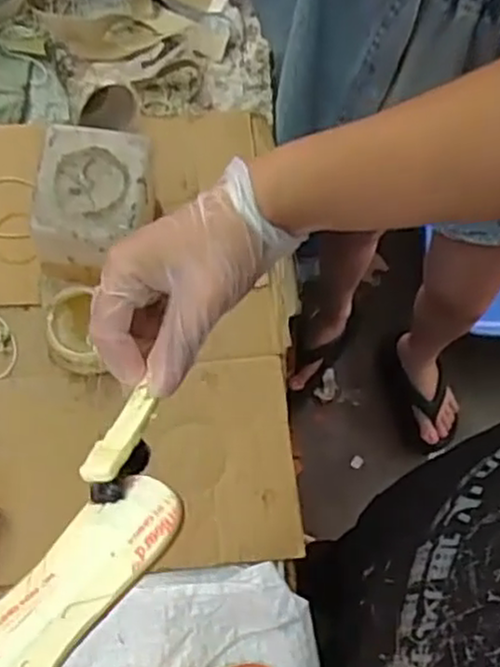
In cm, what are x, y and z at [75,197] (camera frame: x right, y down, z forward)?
(-16.5, -12.0, 69.7)

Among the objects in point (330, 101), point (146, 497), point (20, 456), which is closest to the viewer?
point (146, 497)

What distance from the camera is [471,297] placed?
1101 mm

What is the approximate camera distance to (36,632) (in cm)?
29.4

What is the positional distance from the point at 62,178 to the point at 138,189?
0.236 ft

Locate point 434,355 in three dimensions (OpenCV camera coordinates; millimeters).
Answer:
(347, 55, 1409)

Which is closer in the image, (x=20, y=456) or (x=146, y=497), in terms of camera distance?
(x=146, y=497)

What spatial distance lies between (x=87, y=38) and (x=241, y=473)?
566 mm

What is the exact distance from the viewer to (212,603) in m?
0.632

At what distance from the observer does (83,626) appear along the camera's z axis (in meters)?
0.297

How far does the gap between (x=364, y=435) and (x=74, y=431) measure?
2.947ft

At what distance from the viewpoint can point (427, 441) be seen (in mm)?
1487

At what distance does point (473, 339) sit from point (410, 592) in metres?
1.041

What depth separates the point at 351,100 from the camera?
814 millimetres

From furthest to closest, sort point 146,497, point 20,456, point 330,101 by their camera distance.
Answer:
point 330,101
point 20,456
point 146,497

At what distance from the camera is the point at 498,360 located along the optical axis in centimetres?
144.7

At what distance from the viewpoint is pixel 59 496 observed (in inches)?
27.08

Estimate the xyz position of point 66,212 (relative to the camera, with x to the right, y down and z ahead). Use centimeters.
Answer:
(-17.3, -10.6, 68.9)

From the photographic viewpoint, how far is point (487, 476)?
1.446 feet

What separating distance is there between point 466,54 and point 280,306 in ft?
0.876

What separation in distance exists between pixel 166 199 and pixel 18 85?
0.230 metres
